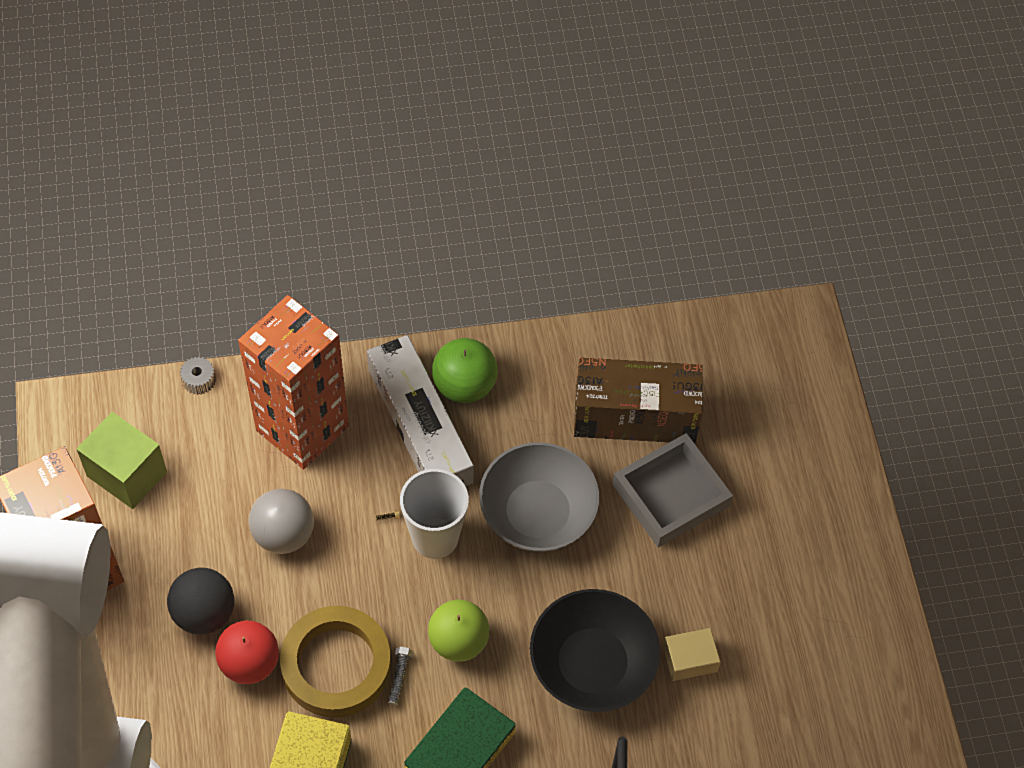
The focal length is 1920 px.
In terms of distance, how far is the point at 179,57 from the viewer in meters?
3.046

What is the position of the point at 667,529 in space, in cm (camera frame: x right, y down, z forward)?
(16.0, 15.0, 197.5)

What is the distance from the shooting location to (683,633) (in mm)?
1917

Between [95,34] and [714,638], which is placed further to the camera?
[95,34]

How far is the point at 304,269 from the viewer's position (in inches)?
112.53

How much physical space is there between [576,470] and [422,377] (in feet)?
0.629

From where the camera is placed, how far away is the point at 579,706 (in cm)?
187.0

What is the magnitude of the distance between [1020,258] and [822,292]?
0.862 m

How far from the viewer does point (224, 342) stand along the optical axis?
2794 millimetres

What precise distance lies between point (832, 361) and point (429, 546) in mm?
503

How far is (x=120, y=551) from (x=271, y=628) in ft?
0.593

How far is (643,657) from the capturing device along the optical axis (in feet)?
6.289

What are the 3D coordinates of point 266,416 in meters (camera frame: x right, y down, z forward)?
(-0.254, 0.034, 1.987)

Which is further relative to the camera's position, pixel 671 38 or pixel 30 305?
pixel 671 38

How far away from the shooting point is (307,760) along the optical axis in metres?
1.833

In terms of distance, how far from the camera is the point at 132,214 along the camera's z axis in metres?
2.899

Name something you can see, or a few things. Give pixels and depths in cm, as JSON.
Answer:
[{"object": "block", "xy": [691, 654], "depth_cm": 190.6}, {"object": "cup", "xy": [434, 509], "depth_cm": 198.6}]
